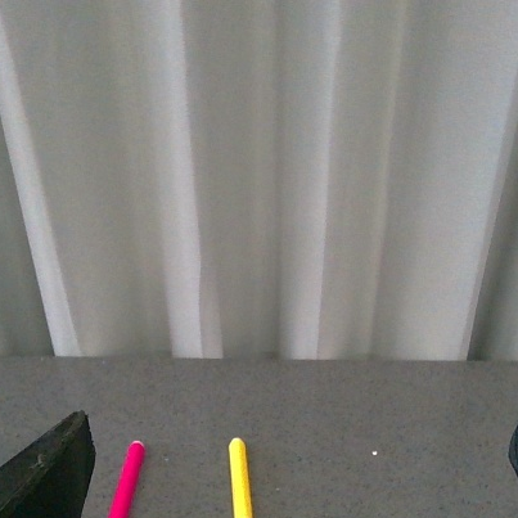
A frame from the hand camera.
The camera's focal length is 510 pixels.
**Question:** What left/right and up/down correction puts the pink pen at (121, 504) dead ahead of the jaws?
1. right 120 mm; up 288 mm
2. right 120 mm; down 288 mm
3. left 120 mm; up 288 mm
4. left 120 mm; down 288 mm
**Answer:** 4

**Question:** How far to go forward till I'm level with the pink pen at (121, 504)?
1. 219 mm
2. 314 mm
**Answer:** 1

